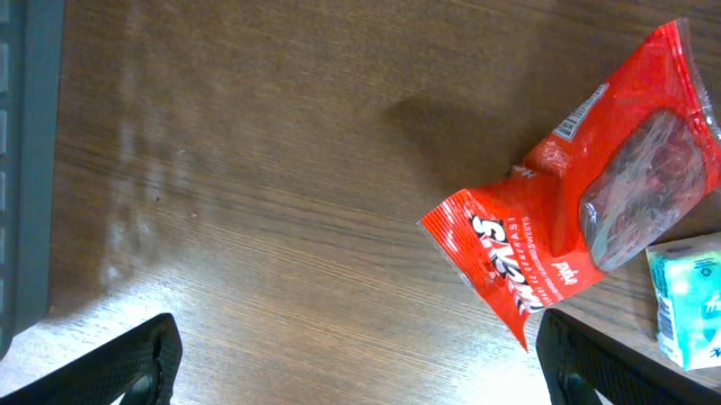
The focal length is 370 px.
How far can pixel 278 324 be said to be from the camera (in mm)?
273

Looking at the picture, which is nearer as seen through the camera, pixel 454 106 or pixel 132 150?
pixel 454 106

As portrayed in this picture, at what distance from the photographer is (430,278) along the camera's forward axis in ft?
0.824

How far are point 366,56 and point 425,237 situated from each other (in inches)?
4.78

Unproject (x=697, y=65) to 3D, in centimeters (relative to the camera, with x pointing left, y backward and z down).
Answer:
(-18.9, -20.4, -7.8)

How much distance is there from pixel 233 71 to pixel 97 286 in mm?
202

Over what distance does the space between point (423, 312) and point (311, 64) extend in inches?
7.17

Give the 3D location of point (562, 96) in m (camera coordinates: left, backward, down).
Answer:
(-0.119, -0.215, -0.064)

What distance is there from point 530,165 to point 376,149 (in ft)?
0.301

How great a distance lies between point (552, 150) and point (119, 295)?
0.321 m

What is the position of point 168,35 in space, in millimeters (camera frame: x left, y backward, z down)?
(125, -234, -109)

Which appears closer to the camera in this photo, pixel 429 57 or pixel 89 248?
pixel 429 57

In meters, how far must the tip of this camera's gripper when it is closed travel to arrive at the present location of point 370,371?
0.201

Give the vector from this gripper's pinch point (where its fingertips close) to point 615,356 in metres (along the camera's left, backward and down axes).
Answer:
(-0.051, 0.023, -0.003)

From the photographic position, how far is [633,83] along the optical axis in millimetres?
168

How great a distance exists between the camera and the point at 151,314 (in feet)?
0.934

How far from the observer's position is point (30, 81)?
0.741ft

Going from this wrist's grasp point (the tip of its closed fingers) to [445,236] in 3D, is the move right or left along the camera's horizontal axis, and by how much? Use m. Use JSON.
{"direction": "right", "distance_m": 0.045}

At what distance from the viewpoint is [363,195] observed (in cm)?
24.3

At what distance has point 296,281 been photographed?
0.864 feet

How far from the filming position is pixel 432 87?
0.731 feet

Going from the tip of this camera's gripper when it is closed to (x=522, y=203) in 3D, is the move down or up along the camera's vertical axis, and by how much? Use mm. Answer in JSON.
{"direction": "up", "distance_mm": 34}

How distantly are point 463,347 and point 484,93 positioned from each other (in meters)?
0.174

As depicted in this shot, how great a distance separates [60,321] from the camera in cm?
29.6

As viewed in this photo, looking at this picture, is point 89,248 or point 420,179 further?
point 89,248

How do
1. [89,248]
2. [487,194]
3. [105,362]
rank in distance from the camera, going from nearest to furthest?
[105,362] → [487,194] → [89,248]

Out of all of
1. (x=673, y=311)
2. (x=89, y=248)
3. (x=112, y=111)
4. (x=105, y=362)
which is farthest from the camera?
(x=89, y=248)
